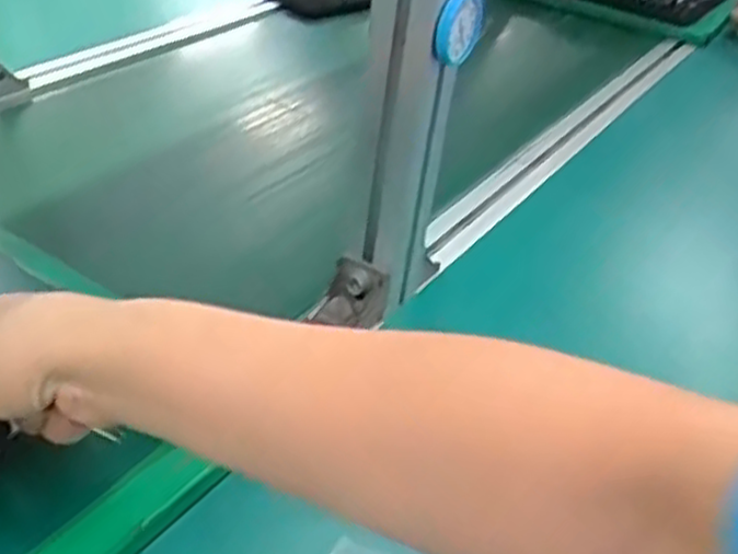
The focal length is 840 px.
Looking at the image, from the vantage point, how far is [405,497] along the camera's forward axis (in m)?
0.312

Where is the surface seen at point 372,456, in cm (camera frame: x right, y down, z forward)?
(0.1, 6.6, 31.1)

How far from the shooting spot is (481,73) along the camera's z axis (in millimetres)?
1291

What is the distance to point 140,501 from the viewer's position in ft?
1.265

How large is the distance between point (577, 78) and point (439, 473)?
93.2 cm

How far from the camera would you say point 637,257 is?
147.6 centimetres

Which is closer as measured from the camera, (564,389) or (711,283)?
(564,389)

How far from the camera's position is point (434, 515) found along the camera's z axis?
0.312 m

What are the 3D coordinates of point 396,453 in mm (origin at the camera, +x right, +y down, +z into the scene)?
(10, 65, 308)

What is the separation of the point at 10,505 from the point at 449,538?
212 millimetres

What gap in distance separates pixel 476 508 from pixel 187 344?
12.4 cm

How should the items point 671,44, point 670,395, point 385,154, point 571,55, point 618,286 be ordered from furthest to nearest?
point 618,286 → point 571,55 → point 671,44 → point 385,154 → point 670,395

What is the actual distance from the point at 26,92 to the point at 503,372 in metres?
0.587

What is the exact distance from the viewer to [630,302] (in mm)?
1602

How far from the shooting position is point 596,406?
0.303m

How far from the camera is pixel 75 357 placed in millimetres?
330

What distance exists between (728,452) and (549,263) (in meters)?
1.403

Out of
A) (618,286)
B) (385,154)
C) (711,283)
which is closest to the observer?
(385,154)

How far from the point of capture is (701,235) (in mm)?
1305

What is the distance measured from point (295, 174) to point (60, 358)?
1.438ft

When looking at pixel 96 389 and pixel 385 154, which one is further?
pixel 385 154

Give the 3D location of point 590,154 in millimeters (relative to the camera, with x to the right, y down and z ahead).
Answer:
(351, -193, 1359)

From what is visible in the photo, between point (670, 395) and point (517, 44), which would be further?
point (517, 44)
